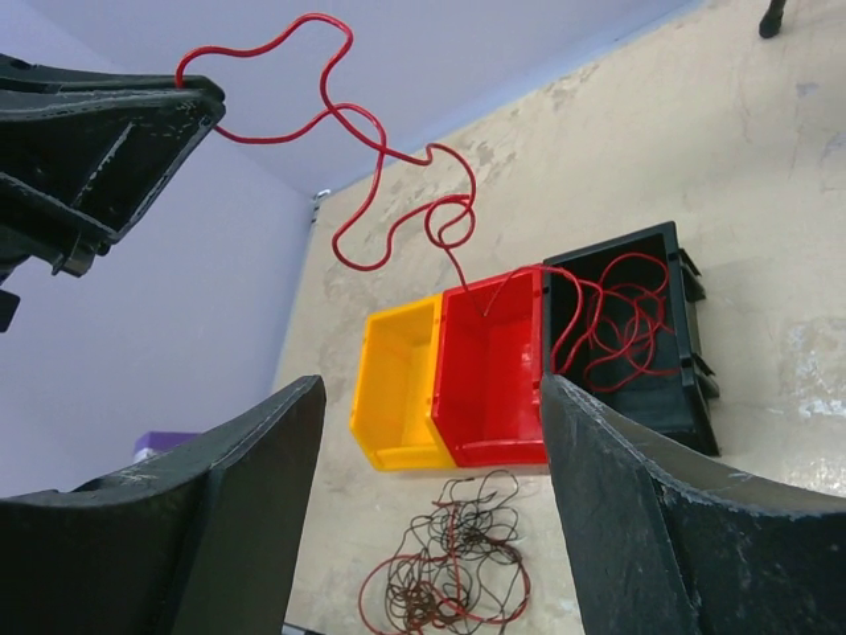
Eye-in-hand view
Considering only straight-line distance, is the black bin at x=668, y=404 more than 500 mm from the gripper's fingertips?
1: No
2: Yes
1
right or left: which way should the red bin at x=485, y=397 be moved, in this photo, to come into line with the gripper?
1: right
2: left
2
